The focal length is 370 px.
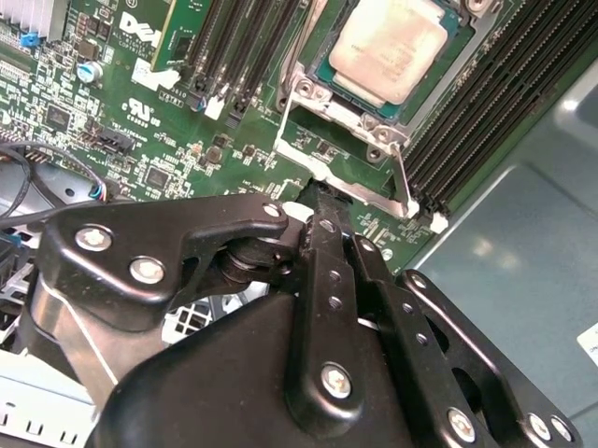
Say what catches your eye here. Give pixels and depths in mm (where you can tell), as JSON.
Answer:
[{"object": "thin silver lever", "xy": [405, 184], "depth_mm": 196}, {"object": "cpu cover", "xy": [371, 196]}]

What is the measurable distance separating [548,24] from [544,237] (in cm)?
9.7

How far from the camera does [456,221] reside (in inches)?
8.53

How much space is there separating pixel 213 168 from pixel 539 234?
0.545ft

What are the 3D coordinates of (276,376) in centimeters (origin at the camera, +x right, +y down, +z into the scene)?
(-0.4, 2.7, 6.5)

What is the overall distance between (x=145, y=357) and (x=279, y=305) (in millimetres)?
29

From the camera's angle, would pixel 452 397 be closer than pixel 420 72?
Yes

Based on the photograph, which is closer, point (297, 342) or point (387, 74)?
point (297, 342)

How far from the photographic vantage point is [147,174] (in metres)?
0.213

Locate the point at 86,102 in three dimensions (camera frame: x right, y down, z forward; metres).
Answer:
(-0.110, -0.063, 0.191)

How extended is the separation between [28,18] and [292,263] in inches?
6.46

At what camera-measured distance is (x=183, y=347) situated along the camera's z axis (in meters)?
0.062

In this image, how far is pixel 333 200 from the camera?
0.501 feet

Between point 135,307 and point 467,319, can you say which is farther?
point 467,319

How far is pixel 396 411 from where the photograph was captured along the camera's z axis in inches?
2.76

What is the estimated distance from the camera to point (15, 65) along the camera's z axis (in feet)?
0.597

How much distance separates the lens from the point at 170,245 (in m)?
0.078

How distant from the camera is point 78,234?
6.8 centimetres
